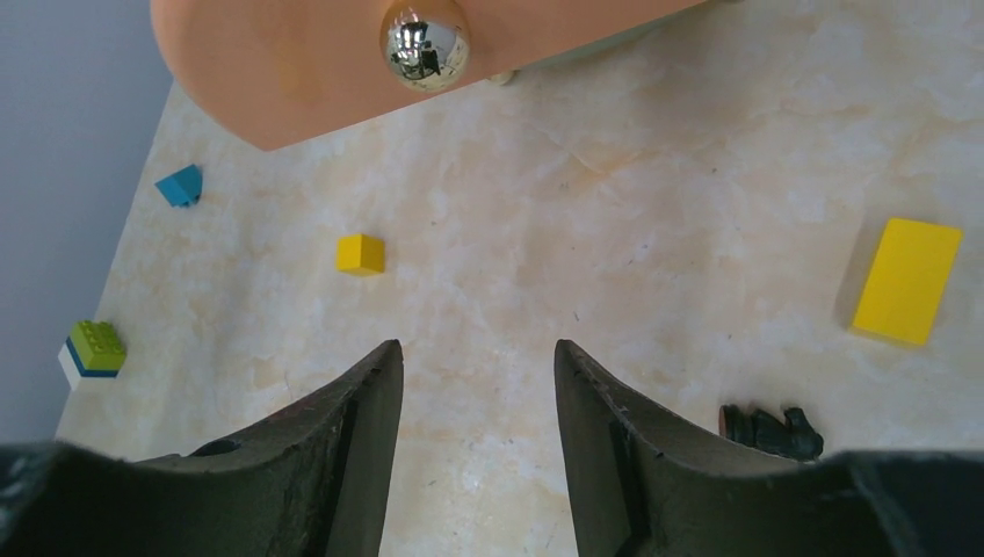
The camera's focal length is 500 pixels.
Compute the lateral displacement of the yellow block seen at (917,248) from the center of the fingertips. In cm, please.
18.0 cm to the right
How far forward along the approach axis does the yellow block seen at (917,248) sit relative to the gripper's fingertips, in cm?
Approximately 6.1 cm
